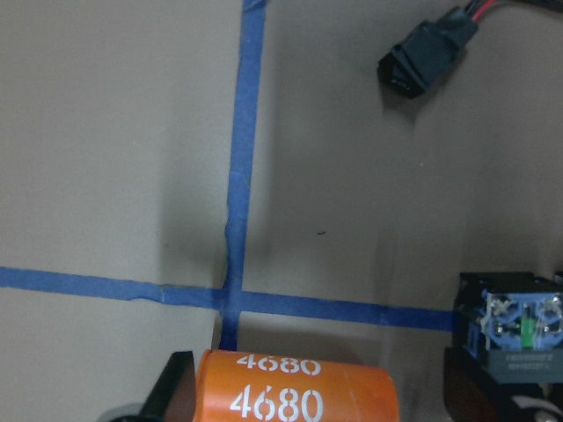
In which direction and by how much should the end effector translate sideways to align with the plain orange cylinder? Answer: Left by 0.025 m.
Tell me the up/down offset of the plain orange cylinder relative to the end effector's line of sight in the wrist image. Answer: Down by 0.008 m.
